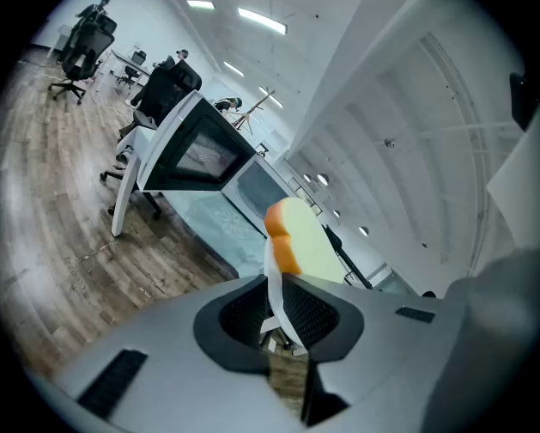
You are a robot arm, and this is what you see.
The camera sees the spot at (190,207) at a depth of 42 cm.
From the lens, the spot at (276,146) is about 490 cm away.
Out of the spot at (206,248) and the spot at (244,266), closest to the camera is the spot at (244,266).
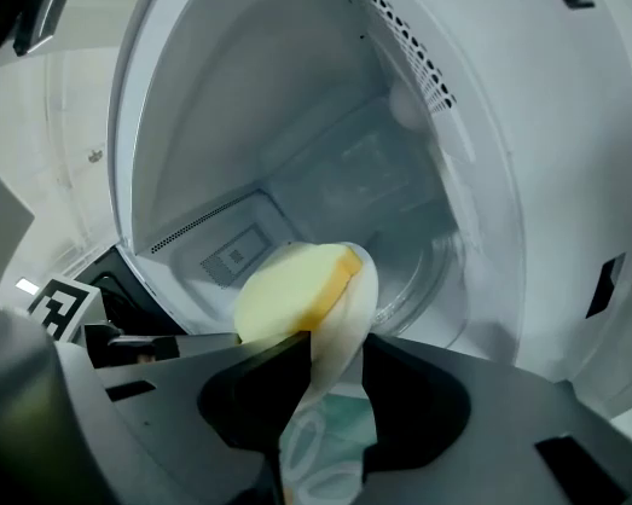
The camera sees the spot at (242,282) at a depth of 30 cm.
From the lens, the spot at (364,94) is about 17 cm away.
Out of the spot at (248,250) and the spot at (343,133), closest to the camera is the spot at (343,133).
